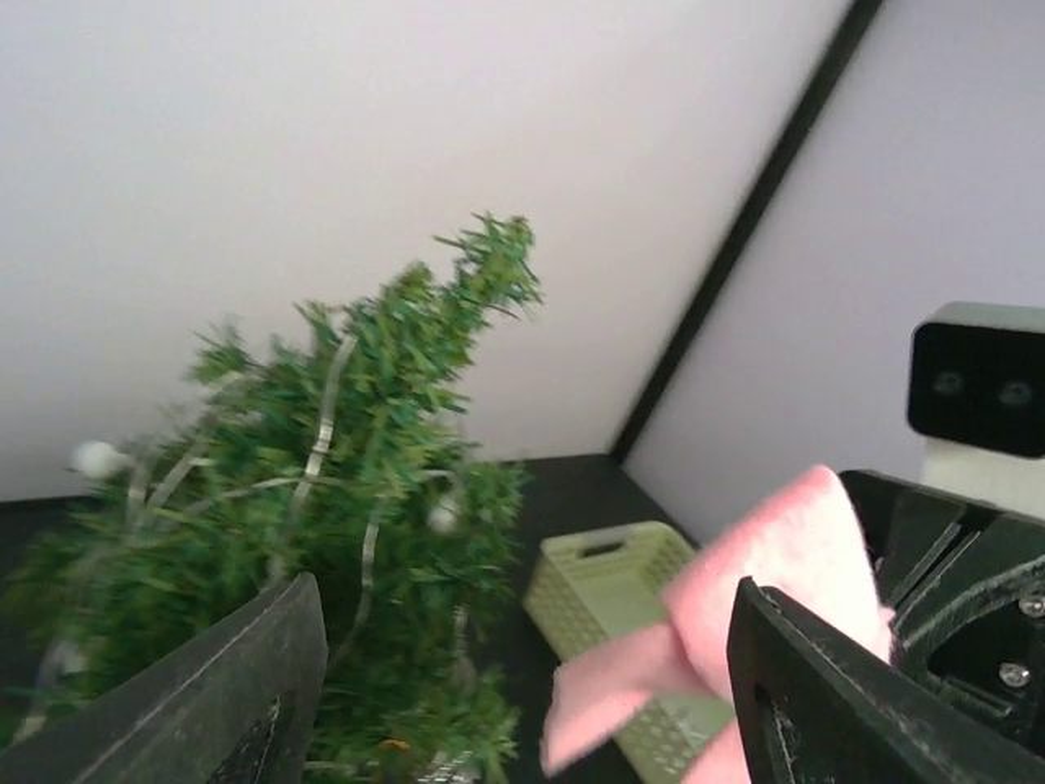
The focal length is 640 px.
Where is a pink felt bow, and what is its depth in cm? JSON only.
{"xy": [800, 543], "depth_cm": 11.3}
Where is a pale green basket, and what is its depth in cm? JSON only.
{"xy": [596, 583], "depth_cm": 76.9}
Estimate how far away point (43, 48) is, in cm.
42.5
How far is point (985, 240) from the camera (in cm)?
73.6
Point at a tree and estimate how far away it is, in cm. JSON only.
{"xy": [324, 461], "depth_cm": 22.2}
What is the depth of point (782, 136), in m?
0.897
